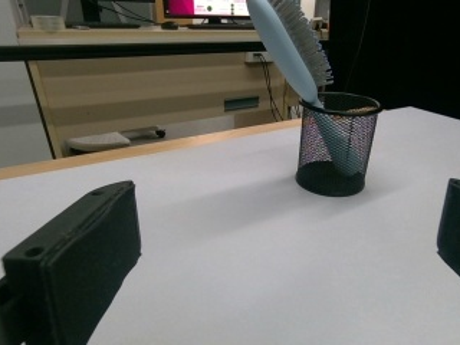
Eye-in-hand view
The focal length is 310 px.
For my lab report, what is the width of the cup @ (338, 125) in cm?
7.3 cm
